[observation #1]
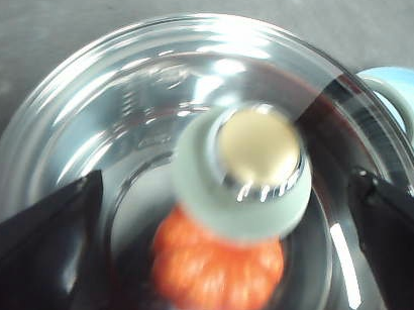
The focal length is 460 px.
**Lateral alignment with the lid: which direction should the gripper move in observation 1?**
Left

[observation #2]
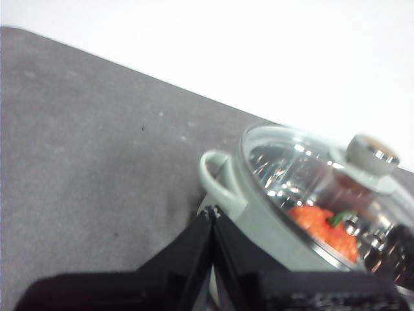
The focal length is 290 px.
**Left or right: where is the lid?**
Right

